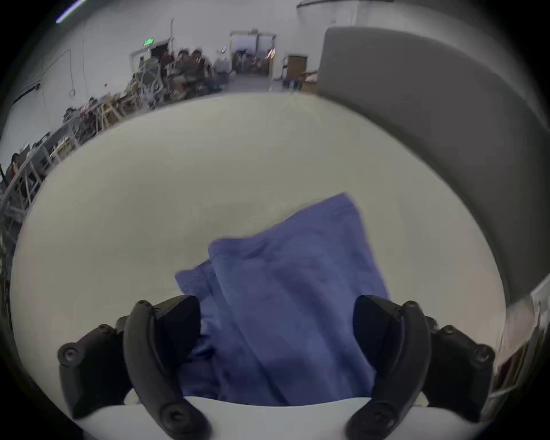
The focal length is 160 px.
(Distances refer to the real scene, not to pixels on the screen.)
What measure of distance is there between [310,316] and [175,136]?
1.638 ft

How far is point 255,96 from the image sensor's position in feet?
2.177

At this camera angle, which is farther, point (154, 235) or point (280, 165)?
point (280, 165)

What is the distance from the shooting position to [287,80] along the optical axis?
383.2 centimetres

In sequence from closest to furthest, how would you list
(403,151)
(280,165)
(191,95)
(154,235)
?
(154,235) < (280,165) < (403,151) < (191,95)

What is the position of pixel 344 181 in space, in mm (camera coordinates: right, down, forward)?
(124, -69, 269)

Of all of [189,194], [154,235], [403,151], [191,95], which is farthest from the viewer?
[191,95]

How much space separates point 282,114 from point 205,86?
3.999m

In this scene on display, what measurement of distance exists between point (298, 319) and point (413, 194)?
35.3 centimetres

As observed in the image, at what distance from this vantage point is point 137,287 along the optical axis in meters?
0.135

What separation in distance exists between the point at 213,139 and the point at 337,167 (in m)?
0.285

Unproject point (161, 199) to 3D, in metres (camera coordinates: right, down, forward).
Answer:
(-0.180, -0.033, 0.216)

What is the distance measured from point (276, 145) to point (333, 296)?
30.7 centimetres

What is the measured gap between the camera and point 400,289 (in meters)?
0.155

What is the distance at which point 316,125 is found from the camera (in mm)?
438

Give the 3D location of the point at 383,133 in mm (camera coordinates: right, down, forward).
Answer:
(428, -346, 496)

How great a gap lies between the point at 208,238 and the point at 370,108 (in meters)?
0.824

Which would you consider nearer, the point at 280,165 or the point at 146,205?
the point at 146,205

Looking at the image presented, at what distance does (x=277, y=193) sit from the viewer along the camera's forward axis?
237mm

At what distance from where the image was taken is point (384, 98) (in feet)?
1.490

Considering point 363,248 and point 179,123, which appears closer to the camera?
point 363,248

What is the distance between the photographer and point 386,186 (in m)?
0.277

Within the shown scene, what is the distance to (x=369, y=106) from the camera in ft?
1.787
